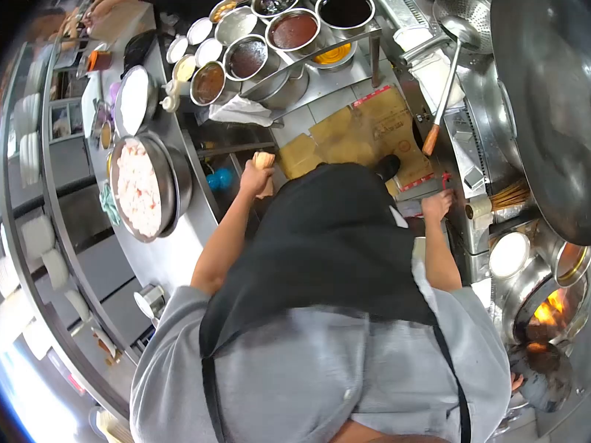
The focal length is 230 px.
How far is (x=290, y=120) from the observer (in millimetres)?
1400

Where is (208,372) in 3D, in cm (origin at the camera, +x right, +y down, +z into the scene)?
(-7.3, 11.9, 14.2)

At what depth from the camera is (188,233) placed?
1.060m

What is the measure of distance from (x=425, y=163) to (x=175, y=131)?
4.388 ft

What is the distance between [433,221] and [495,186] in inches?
11.63

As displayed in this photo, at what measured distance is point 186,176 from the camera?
724mm

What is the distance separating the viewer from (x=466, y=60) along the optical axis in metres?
0.422

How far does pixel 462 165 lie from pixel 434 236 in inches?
9.08

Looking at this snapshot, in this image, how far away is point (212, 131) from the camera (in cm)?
106.0

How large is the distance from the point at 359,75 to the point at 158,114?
98.7 centimetres

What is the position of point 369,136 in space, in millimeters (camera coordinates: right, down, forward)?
(445, -528, 1278)

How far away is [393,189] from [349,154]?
0.351 meters

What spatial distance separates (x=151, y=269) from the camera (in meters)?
1.142

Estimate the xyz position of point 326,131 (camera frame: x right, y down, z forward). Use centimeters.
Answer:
(19.0, -57.0, 134.5)

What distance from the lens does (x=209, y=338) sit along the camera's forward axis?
17.0 cm

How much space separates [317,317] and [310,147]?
1.357 m

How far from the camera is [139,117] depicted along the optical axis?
25.17 inches

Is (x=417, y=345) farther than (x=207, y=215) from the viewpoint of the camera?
No

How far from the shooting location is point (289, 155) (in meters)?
1.467
